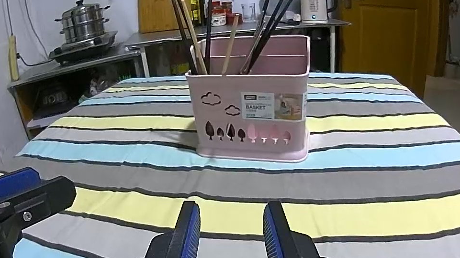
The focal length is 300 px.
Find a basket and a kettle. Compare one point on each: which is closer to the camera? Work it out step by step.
Basket: pixel (251, 116), depth: about 34.7 cm
Kettle: pixel (315, 8), depth: about 138.0 cm
Depths: 34.7 < 138.0
Closer: basket
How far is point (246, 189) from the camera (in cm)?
31.5
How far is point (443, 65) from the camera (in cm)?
270.5
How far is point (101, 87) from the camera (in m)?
1.35
